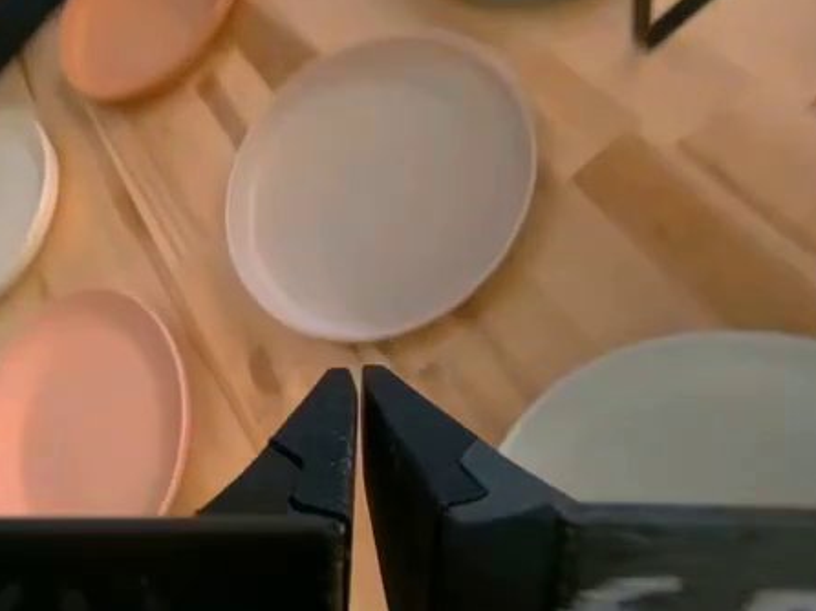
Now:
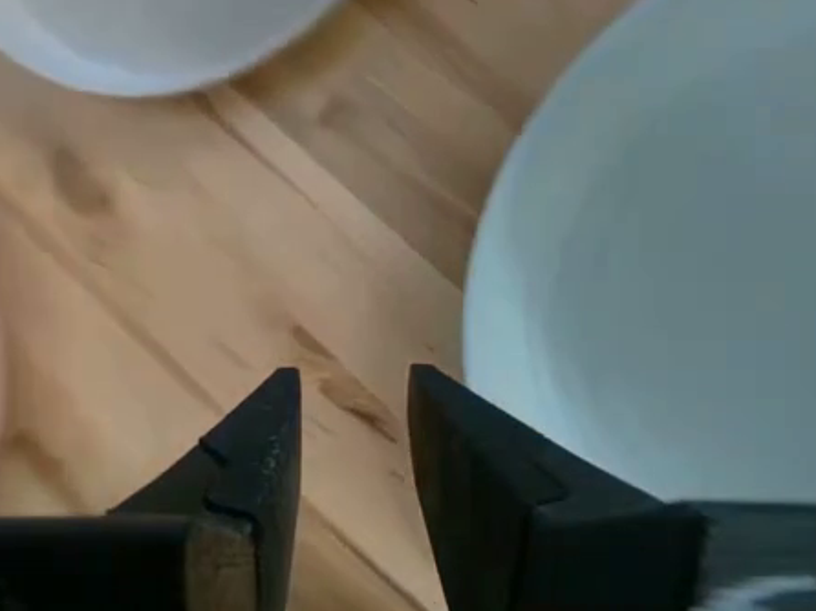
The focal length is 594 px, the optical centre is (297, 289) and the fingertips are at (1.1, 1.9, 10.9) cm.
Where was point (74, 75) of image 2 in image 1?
[285, 314]
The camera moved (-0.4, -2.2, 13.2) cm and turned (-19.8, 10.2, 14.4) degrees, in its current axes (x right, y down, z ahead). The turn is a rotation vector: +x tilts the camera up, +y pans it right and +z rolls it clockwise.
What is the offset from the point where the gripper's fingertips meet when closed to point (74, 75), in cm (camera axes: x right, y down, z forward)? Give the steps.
Same point in image 1: (285, 314)
Lens distortion: small
With the camera's turn undone = (285, 314) rotated by (19.8, -10.2, -14.4) degrees = (155, 120)
Shift in x = 155 − 74 = 81 px
Pixels from centre = 155 − 297 = -142 px
Depth = (focal length × move right − pixels from centre × move ahead) ÷ shift = (594 × (-0.4) − (-142) × 13.2) ÷ 81 = (-237.6 − (-1874.4)) ÷ 81 = 1636.8 ÷ 81 = 20.2 cm
Right of the camera = (x − centre x) × depth ÷ focal length = (74 − 297) × 20.2 ÷ 594 = -7.6 cm
Down from the camera = (y − centre y) × depth ÷ focal length = (75 − 289) × 20.2 ÷ 594 = -7.3 cm
Offset = (right, down, depth) − fingertips = (-7.6, -7.3, 20.2) − (1.1, 1.9, 10.9) = (-8.7, -9.2, 9.3) cm
If I closed now, would that point be between the fingertips? no
